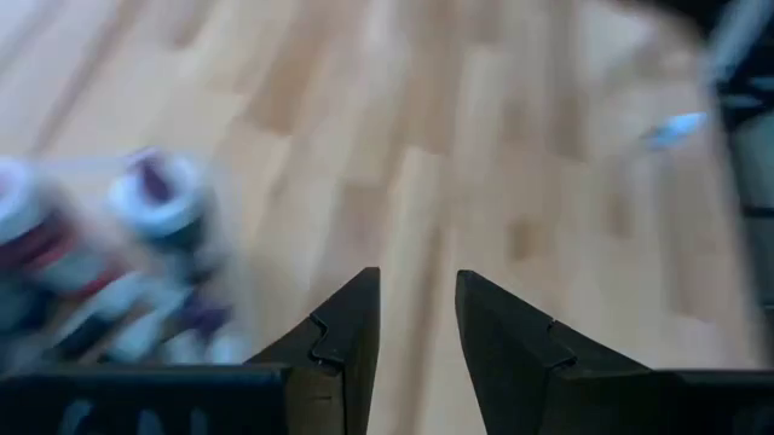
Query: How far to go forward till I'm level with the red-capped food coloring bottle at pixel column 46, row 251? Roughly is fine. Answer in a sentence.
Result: I'd say 5 centimetres.
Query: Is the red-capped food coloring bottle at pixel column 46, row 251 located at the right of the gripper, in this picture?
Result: nope
